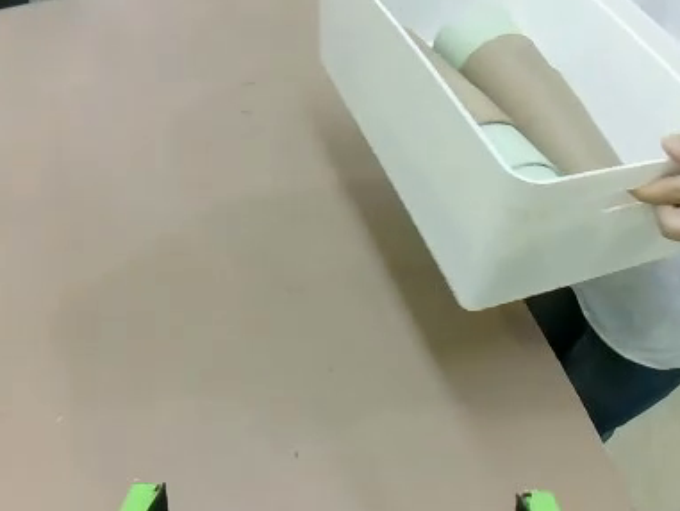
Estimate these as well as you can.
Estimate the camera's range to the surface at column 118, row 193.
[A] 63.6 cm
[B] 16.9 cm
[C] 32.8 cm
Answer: A
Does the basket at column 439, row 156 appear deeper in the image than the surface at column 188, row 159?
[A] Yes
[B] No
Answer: B
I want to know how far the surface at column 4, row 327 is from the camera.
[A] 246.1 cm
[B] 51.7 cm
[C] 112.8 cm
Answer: B
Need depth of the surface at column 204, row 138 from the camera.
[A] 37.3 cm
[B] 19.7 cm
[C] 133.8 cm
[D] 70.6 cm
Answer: D
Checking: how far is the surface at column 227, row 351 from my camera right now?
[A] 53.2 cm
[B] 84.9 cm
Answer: A
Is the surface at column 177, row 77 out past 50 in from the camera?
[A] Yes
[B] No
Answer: B
